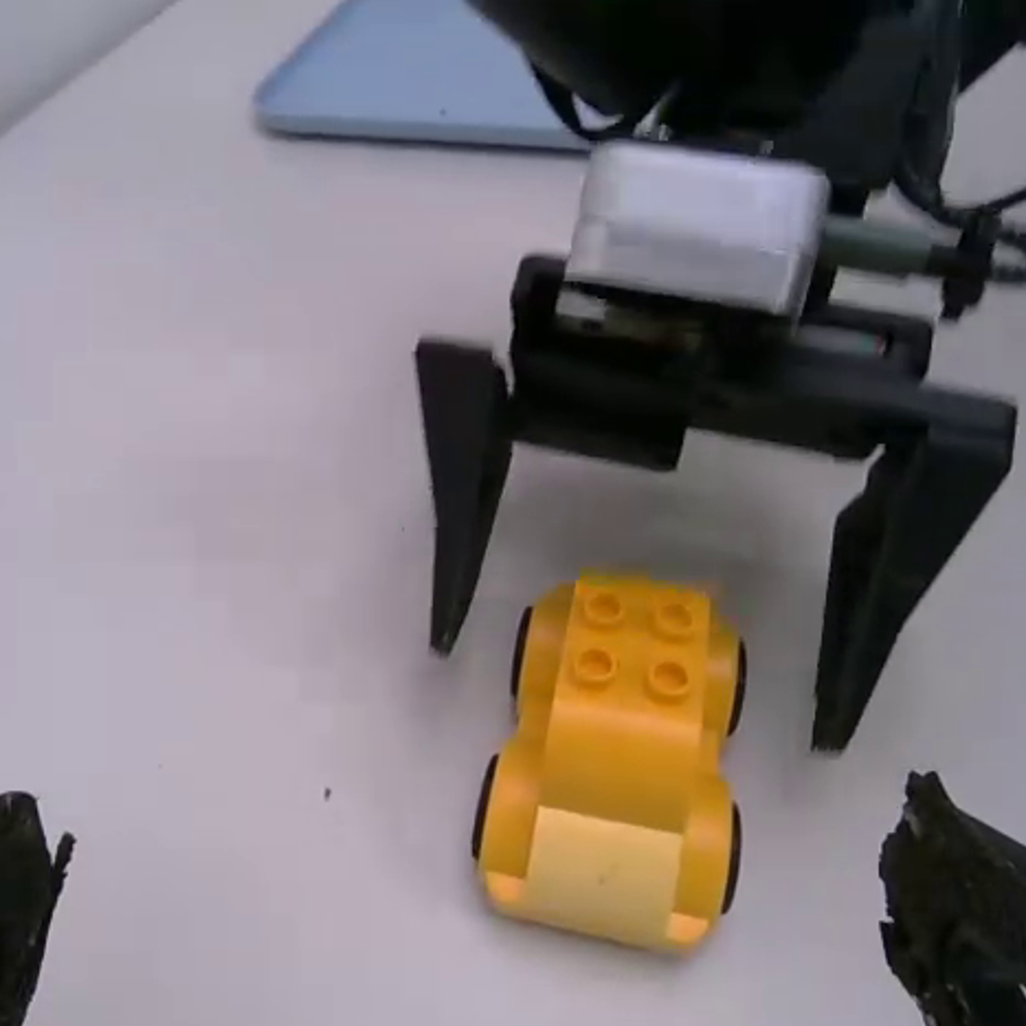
Operator: What is the longest dimension of the yellow car seen at (616,737), in cm?
Robot: 8.5 cm
Operator: How far does the camera sit from the yellow car seen at (616,737), in cm?
Robot: 18.6 cm
Operator: the yellow car seen at (616,737) how wide
Report lengths in cm.
Robot: 5.0 cm
